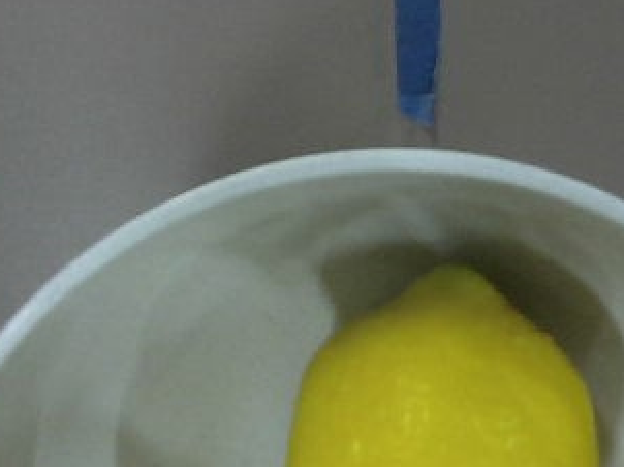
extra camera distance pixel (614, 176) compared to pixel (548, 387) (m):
0.04
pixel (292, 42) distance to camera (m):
0.21
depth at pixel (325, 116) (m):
0.21
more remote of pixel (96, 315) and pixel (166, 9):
pixel (166, 9)
